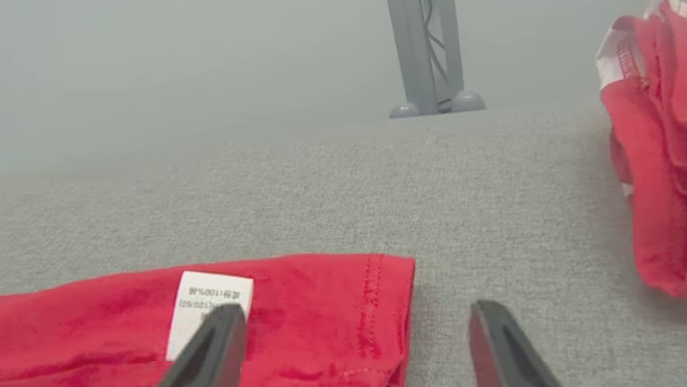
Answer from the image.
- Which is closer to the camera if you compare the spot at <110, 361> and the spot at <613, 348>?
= spot at <613, 348>
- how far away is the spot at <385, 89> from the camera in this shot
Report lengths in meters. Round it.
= 0.67
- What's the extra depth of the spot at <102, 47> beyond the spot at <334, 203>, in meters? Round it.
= 0.43
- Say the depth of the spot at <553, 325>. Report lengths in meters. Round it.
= 0.19
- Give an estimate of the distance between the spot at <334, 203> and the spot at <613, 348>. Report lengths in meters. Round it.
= 0.16
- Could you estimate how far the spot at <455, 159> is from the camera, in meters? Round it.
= 0.30
